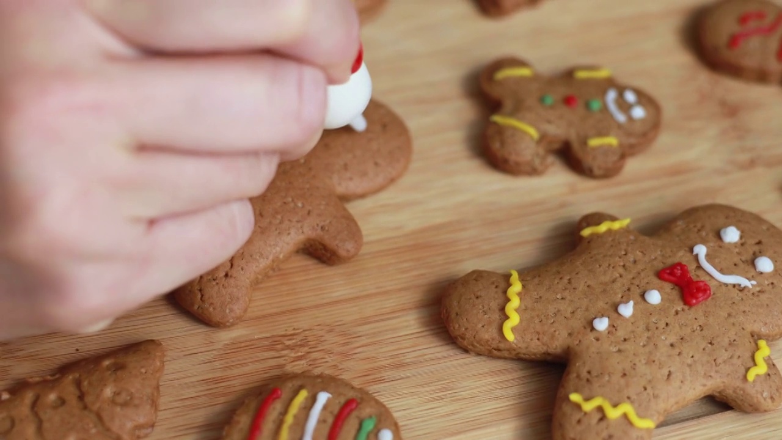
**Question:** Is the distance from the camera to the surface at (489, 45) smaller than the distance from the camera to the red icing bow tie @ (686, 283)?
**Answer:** No

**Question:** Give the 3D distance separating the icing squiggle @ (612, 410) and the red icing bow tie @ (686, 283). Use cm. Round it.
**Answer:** 4 cm

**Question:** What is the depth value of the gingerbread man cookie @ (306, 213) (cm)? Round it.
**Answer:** 30 cm

